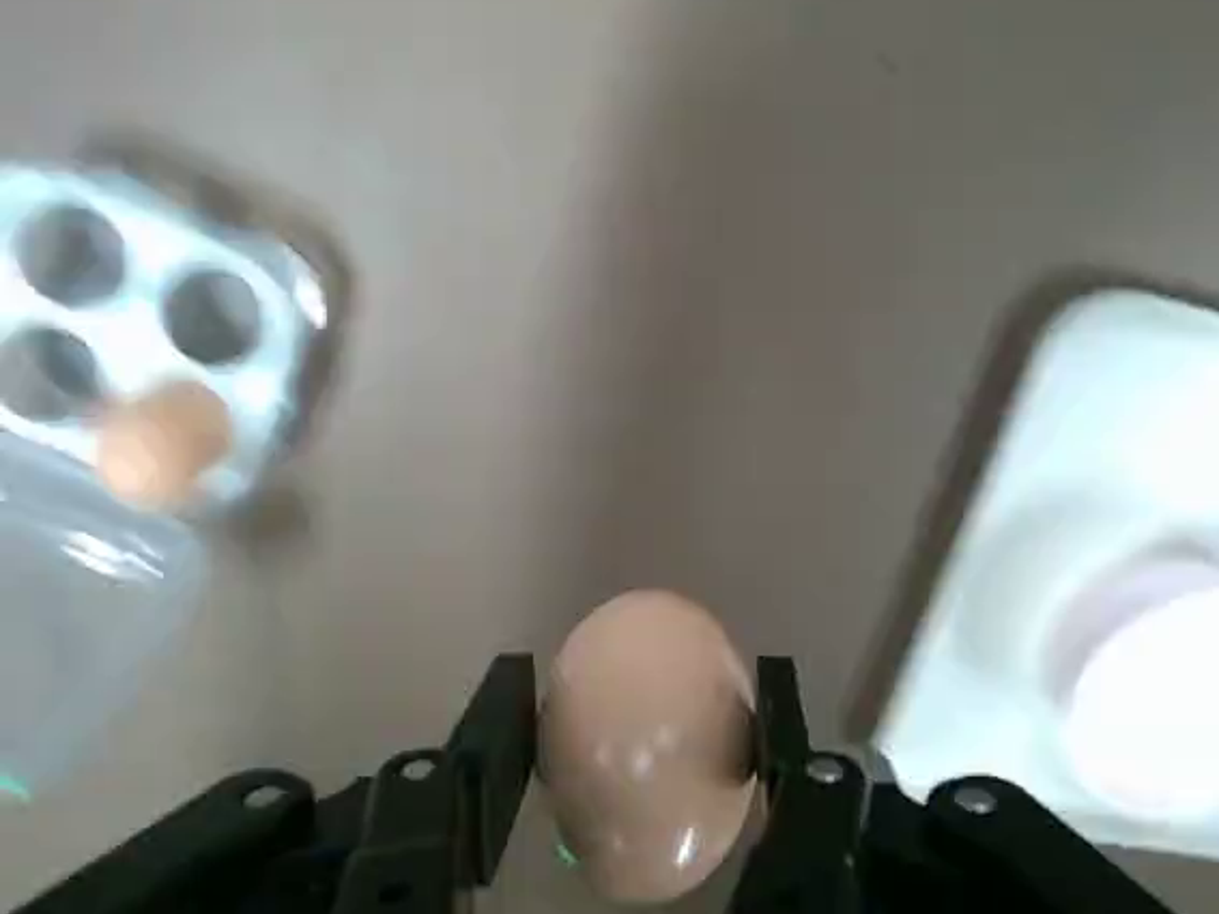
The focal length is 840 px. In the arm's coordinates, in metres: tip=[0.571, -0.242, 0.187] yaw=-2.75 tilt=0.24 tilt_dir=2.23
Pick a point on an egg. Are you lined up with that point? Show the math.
Egg: at (643, 740)
Spot straight below the gripper: (647, 697)
Gap right in the image ≈ -0.001 m
Gap up in the image ≈ 0.005 m (as if seen from straight overhead; perspective puts the point's pixel below the landing spot)
Image right, in the arm's axes = (cos(yaw), sin(yaw)) = (cos(-2.75), sin(-2.75)) = (-0.924, -0.382)
Image up, in the arm's axes = (-sin(yaw), cos(yaw)) = (0.382, -0.924)
Move = gap right × image right + gap up × image up = -0.001 × (-0.924, -0.382) + 0.005 × (0.382, -0.924) = (0.003, -0.004) m
New position = tip + move = (0.571, -0.242) + (0.003, -0.004) = (0.574, -0.246) m
Distance to move = √(0.003² + (-0.004)²) = 0.005 m
Lined up (within 0.02 m)? 0.005 < 0.02, so yes
